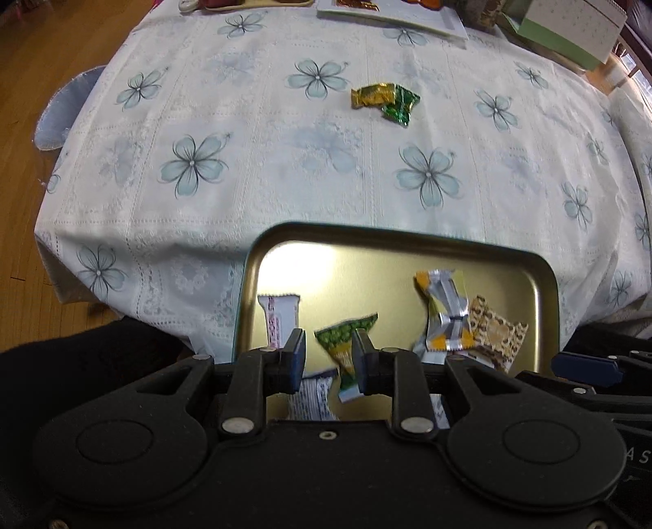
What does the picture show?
A black robotic gripper is in front of a gold tray holding several small wrapped packets, on a table with a floral cloth.
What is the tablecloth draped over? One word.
Table
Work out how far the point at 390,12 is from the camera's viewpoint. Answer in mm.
approximately 376 mm
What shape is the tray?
Rectangular with rounded corners
